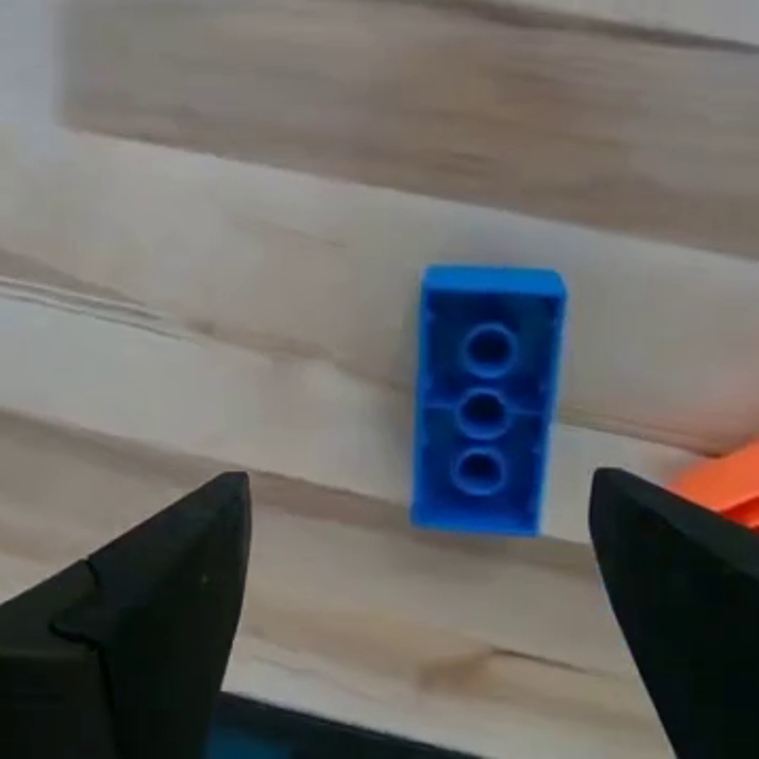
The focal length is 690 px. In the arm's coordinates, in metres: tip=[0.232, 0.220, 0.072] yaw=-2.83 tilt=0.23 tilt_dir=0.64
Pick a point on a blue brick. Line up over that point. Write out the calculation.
Blue brick: at (485, 428)
Where the gripper would land: (460, 358)
Error right in the picture ≈ 0.007 m
Error up in the picture ≈ -0.017 m
Picture right, in the arm's axes = (cos(yaw), sin(yaw)) = (cos(-2.83), sin(-2.83)) = (-0.952, -0.307)
Picture up, in the arm's axes = (-sin(yaw), cos(yaw)) = (0.307, -0.952)
Move = error right · picture right + error up · picture up = 0.007 · (-0.952, -0.307) + (-0.017) · (0.307, -0.952) = (-0.012, 0.014) m
Target = tip + move = (0.232, 0.220) + (-0.012, 0.014) = (0.220, 0.234) m
Distance to move = √((-0.012)² + 0.014²) = 0.018 m
Lined up already (within 0.02 m)? 0.018 < 0.02, so yes
